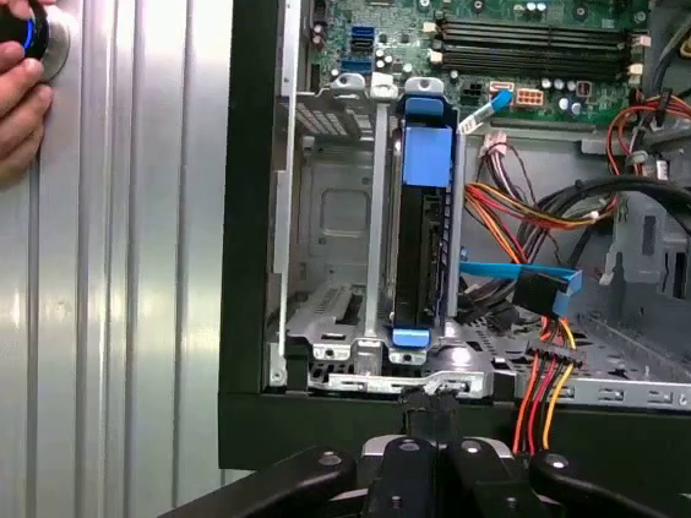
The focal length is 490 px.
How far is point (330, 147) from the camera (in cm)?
37.0
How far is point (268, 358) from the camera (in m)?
0.21
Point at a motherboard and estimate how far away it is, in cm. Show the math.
Pixel: (474, 10)
Edges: (311, 24), (645, 29)
Apparent span = sqrt((645 - 311)^2 + (29 - 24)^2) = 334 px
Physical span: about 24.0 cm
Distance = focal length * physical span / apparent span = 490 * 24.0 / 334 = 35.2 cm
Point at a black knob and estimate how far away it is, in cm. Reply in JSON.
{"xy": [31, 33], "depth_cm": 34.6}
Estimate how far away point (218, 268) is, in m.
0.38
